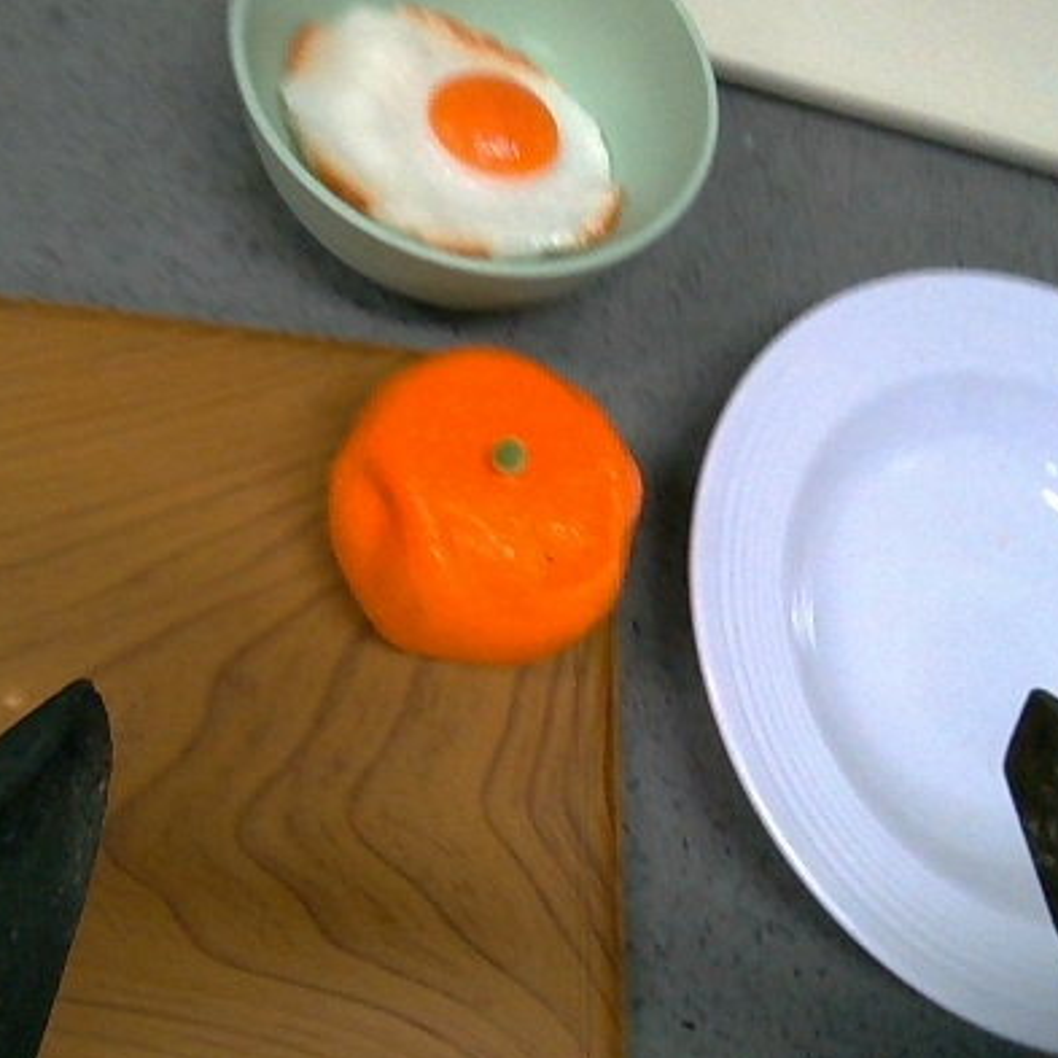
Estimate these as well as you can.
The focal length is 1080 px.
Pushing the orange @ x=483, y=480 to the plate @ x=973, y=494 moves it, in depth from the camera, farther
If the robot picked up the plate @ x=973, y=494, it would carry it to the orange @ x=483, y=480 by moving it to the left in the frame.
